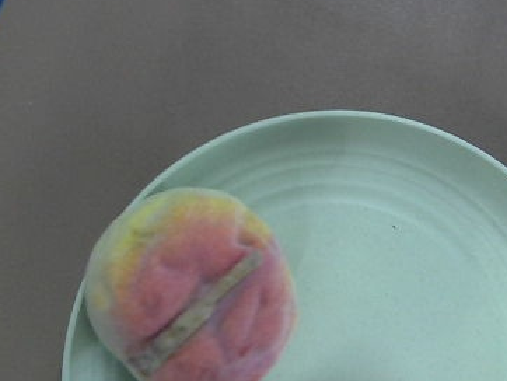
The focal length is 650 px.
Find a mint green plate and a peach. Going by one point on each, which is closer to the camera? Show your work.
Mint green plate: at (446, 364), depth ≈ 29.7 cm
Peach: at (188, 283), depth ≈ 22.9 cm
Compare the depths: 22.9 < 29.7
Closer to the camera: peach
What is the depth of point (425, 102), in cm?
30.8
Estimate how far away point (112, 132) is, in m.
0.308
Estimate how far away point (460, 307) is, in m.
0.298
